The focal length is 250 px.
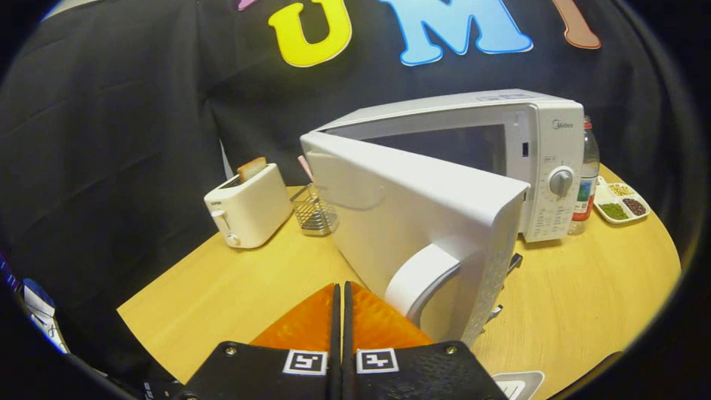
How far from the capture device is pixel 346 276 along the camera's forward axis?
0.37m

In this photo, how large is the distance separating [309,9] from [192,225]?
1017 millimetres

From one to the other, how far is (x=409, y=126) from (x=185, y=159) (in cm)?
90.8

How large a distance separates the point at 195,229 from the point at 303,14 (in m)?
1.01

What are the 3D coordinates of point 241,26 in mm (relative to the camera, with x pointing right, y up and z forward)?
(-432, 764, 648)

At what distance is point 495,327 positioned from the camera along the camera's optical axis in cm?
21.4

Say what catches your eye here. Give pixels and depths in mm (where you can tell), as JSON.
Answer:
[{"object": "small wire basket", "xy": [313, 210]}, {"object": "bottle", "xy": [586, 178]}, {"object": "white toaster", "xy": [248, 207], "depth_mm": 496}, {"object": "white tray", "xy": [620, 202]}, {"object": "round wooden table", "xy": [216, 291], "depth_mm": 394}, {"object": "white microwave", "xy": [541, 155], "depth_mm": 227}]

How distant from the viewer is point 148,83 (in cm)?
59.4

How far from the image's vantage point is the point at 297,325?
0.10 metres

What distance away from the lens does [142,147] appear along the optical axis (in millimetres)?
635

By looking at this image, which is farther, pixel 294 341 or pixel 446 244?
pixel 446 244

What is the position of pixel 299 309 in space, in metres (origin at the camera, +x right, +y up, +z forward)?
(-0.027, -0.063, 0.110)

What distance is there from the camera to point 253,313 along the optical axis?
1.080 feet

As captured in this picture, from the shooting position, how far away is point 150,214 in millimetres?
681

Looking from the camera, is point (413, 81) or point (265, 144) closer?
point (413, 81)

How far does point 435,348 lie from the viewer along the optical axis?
0.232 feet

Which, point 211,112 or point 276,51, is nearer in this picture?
point 276,51

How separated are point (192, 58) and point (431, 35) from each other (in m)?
0.99
